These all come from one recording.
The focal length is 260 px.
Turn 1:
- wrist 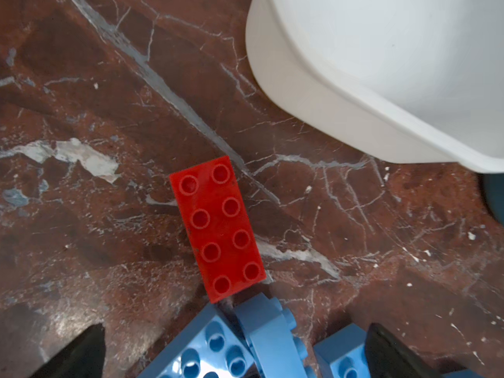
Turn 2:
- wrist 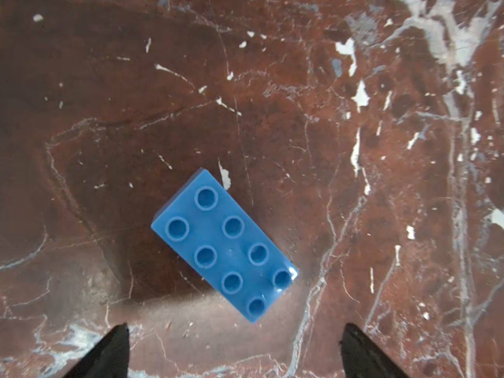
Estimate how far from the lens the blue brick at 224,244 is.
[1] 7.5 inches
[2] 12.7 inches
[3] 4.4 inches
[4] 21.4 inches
3
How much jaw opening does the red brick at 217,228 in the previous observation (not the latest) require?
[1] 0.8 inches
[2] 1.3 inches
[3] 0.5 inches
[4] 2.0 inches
2
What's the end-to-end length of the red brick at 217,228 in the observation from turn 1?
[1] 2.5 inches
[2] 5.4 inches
1
